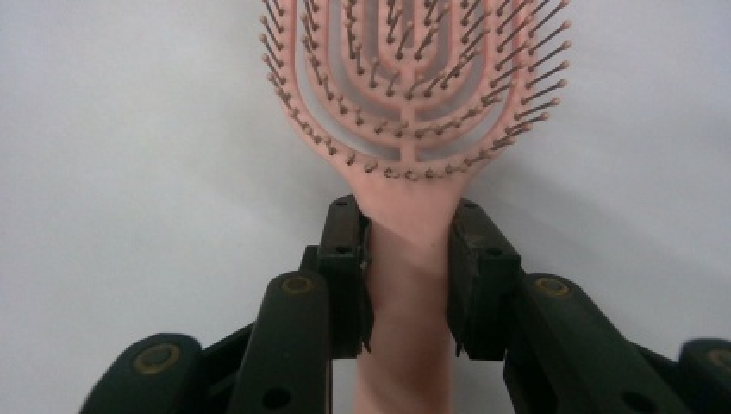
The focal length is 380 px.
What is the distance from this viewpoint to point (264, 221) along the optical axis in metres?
0.131

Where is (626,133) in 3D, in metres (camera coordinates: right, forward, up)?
(0.090, 0.128, 0.025)

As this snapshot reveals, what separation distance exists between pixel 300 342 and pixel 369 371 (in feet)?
0.122

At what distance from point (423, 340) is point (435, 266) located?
0.055 ft

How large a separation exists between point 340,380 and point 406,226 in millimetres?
60

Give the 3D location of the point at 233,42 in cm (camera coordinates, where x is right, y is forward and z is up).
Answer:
(-4.7, 13.3, 5.9)

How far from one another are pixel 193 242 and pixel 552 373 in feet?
0.385

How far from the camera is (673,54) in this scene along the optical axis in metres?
0.129

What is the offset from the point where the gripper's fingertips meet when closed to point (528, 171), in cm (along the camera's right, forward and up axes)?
(4.8, 1.7, 1.9)

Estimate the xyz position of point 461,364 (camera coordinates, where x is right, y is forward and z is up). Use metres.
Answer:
(0.033, 0.127, -0.054)

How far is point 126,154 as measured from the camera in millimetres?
133

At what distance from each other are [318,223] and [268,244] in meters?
0.019

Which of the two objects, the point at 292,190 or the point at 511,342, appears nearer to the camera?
the point at 511,342

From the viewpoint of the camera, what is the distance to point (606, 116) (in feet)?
0.422

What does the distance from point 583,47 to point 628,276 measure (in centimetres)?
8.1

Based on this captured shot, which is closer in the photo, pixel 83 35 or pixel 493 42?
pixel 493 42

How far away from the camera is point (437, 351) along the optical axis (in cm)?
8.5

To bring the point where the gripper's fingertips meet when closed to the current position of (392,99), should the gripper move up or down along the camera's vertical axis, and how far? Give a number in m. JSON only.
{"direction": "up", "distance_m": 0.030}

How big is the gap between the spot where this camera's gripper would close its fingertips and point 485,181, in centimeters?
4.0

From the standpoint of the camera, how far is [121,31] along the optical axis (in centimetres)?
13.5

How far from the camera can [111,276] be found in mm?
132

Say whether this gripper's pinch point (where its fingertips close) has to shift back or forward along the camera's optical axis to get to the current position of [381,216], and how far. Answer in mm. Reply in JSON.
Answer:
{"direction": "back", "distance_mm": 27}

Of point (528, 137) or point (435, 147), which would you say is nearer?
point (435, 147)

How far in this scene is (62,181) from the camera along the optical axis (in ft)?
0.438

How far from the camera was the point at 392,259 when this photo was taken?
8.7cm
